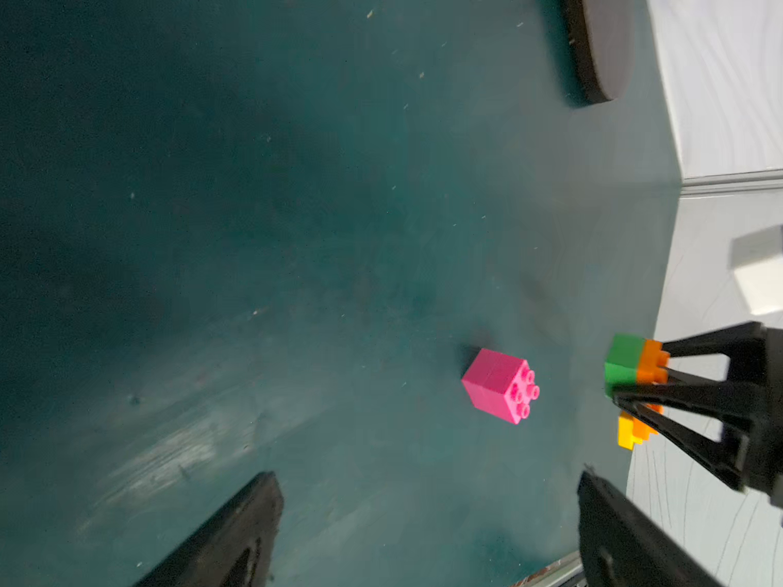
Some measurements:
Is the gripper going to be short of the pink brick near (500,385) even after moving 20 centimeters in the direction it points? Nope.
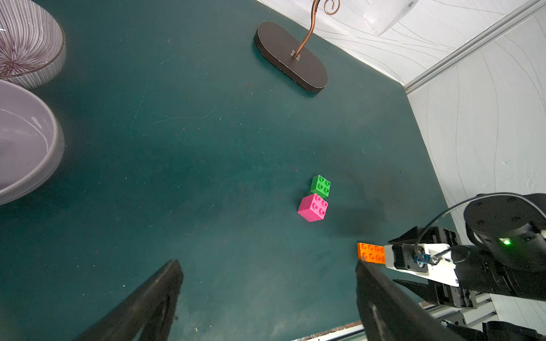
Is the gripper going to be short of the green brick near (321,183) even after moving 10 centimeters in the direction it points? Yep.
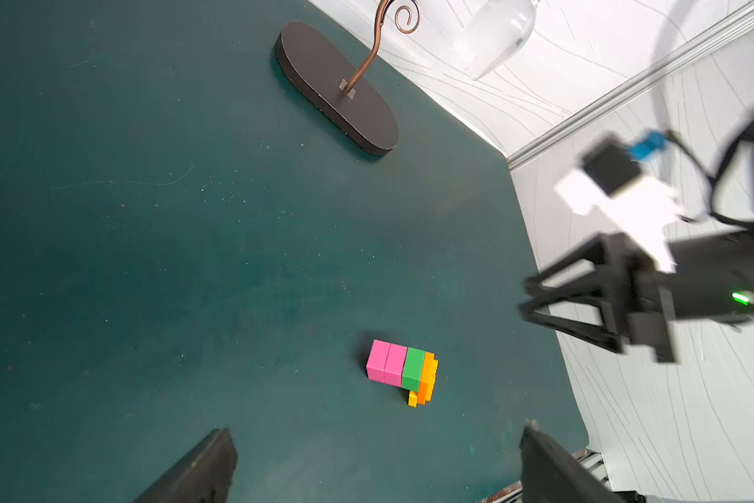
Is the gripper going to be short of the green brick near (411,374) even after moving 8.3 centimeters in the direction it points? Yep.
